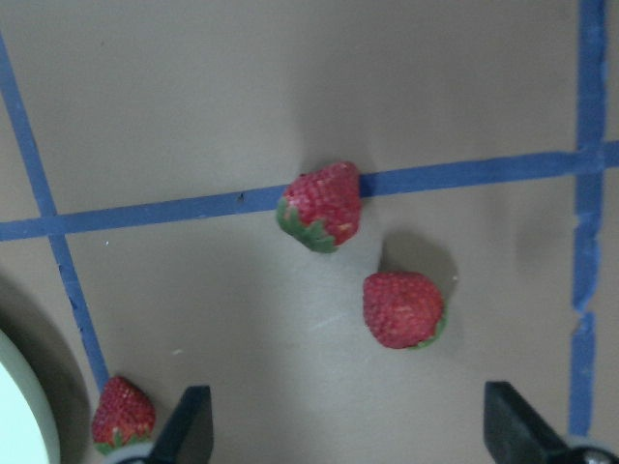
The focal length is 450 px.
Is the strawberry at (319, 207) left or right of the gripper, and by how much? (Unit: millimeters)
9 mm to the left
Looking through the gripper camera, what's the vertical distance between the gripper's aim line and the strawberry at (319, 207)?
Options: 67 mm down | 67 mm up
67 mm up
Find the depth of the strawberry at (319, 207).
Options: 162 mm | 311 mm
162 mm
